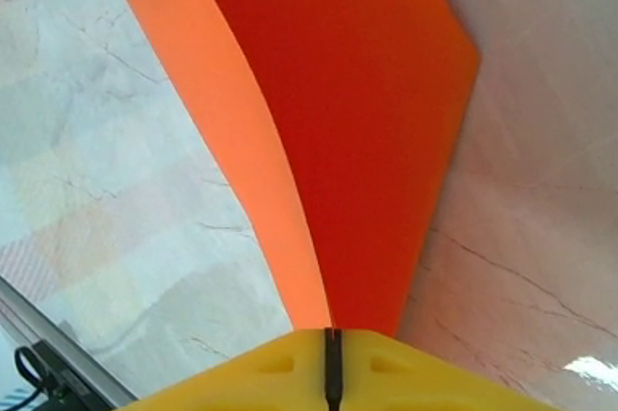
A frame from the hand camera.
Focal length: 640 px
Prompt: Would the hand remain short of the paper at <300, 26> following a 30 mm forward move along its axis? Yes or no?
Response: no

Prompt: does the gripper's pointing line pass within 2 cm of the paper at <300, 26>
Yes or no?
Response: no

